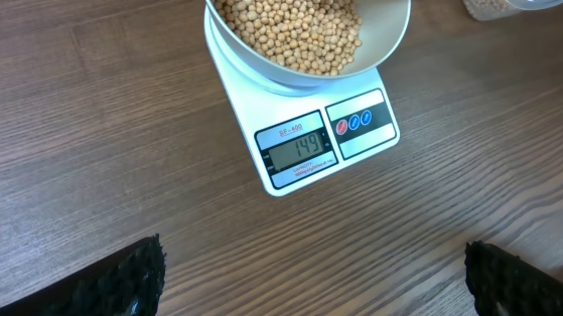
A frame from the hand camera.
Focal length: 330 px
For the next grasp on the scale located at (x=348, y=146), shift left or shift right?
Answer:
right
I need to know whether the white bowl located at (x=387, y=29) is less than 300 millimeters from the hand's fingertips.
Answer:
yes
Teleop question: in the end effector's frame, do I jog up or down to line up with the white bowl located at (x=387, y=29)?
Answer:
up
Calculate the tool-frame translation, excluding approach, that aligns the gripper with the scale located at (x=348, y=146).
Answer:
right 26 millimeters / down 73 millimeters
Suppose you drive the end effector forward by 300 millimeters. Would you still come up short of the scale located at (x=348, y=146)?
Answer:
no
